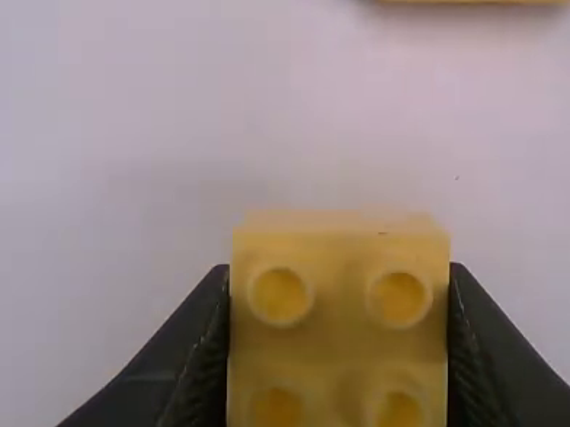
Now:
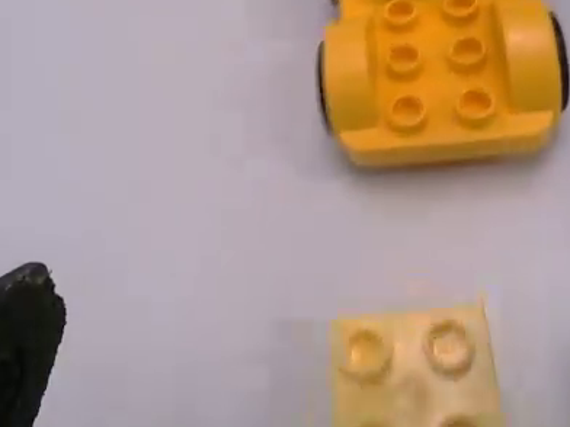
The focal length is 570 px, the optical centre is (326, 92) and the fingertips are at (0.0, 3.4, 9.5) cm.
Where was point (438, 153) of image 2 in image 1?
out of view
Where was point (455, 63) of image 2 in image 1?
out of view
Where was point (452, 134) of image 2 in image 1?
out of view
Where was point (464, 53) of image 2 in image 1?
out of view
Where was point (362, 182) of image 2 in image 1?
[374, 14]
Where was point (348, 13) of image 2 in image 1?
out of view
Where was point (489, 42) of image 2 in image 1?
out of view
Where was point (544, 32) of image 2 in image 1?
out of view
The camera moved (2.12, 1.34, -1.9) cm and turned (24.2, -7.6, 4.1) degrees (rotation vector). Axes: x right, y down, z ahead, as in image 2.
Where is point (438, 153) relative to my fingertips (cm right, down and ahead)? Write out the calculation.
In image 1: out of view, so can't triangulate
Depth ~ 13.8 cm
Right of the camera = (x - centre x) * depth / focal length = (438 - 326) * 13.8 / 570 = 2.7 cm
Down from the camera = (y - centre y) * depth / focal length = (153 - 92) * 13.8 / 570 = 1.5 cm
Offset = (right, down, depth) - fingertips = (2.7, 1.5, 13.8) - (0.0, 3.4, 9.5) = (2.7, -1.9, 4.3) cm
If I closed now, would that point be between the fingertips? no
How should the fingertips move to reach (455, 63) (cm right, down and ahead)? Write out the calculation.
In image 1: out of view, so can't triangulate
Depth ~ 14.0 cm
Right of the camera = (x - centre x) * depth / focal length = (455 - 326) * 14.0 / 570 = 3.2 cm
Down from the camera = (y - centre y) * depth / focal length = (63 - 92) * 14.0 / 570 = -0.7 cm
Offset = (right, down, depth) - fingertips = (3.2, -0.7, 14.0) - (0.0, 3.4, 9.5) = (3.2, -4.1, 4.5) cm
If I closed now, would that point be between the fingertips? no
